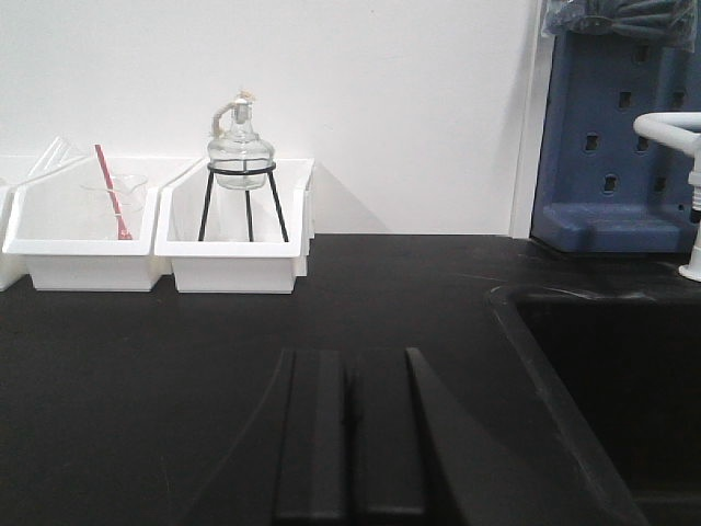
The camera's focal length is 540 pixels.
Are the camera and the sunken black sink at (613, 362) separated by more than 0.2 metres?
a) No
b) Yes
b)
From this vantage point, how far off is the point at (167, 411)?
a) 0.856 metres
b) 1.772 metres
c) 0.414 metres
c)
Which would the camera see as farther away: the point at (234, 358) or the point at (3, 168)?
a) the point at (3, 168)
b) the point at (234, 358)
a)
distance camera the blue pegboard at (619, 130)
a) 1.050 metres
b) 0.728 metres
b)
